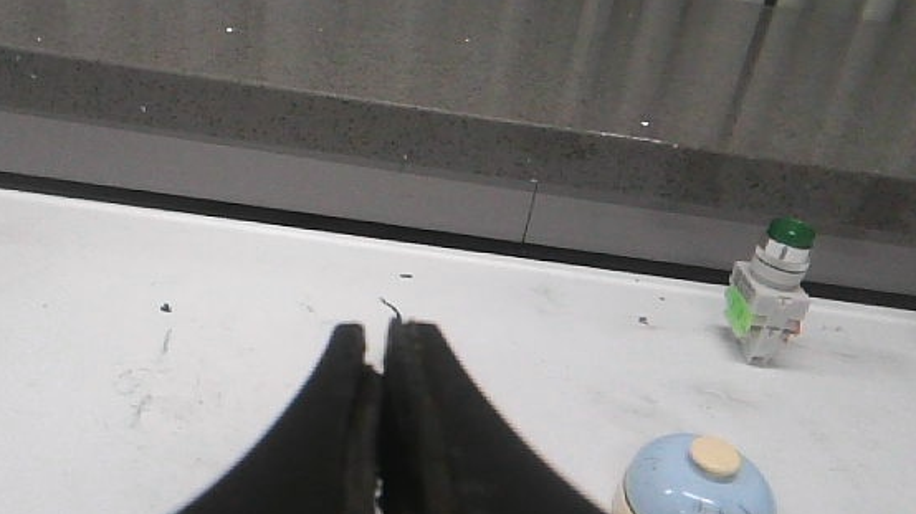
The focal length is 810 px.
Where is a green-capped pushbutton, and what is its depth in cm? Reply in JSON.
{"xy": [769, 291], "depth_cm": 44.9}
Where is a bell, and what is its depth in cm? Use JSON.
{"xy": [698, 506], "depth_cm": 31.7}
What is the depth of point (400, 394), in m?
0.10
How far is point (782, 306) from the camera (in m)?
0.45
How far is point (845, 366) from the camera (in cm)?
48.3
